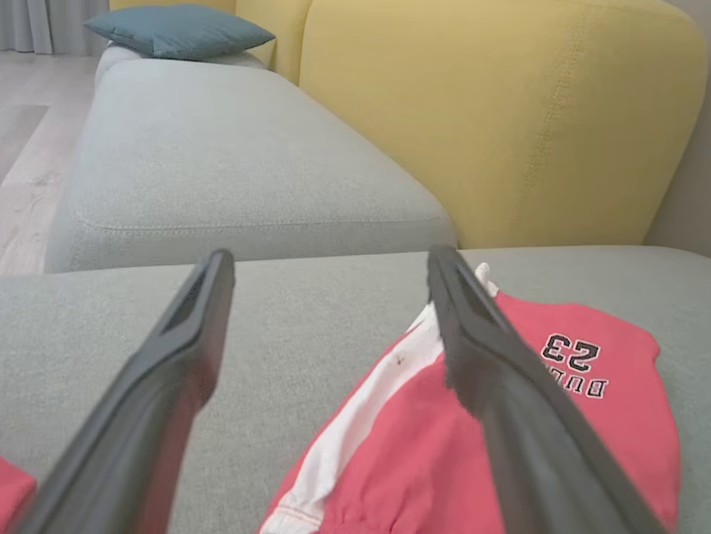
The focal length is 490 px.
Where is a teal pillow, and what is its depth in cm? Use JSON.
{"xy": [163, 30], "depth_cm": 154.8}
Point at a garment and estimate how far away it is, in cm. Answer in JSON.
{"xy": [388, 497], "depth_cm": 20.6}
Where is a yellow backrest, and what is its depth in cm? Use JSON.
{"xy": [517, 84], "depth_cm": 68.1}
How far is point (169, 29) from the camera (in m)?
1.571
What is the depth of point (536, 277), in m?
0.493
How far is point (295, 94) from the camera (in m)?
1.287
